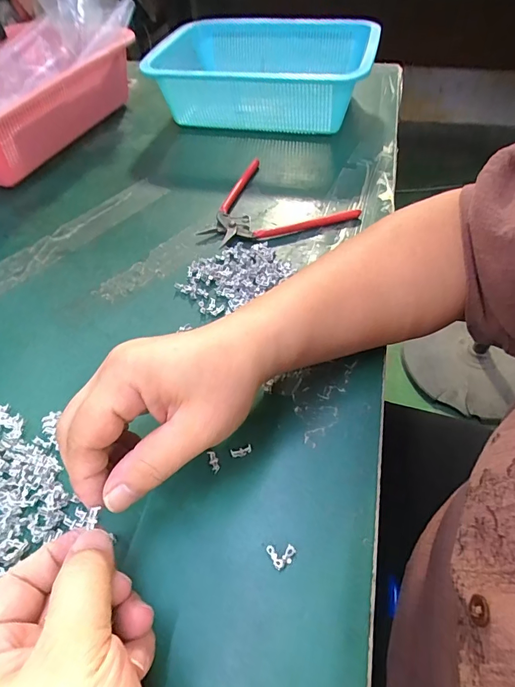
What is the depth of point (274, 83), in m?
0.48
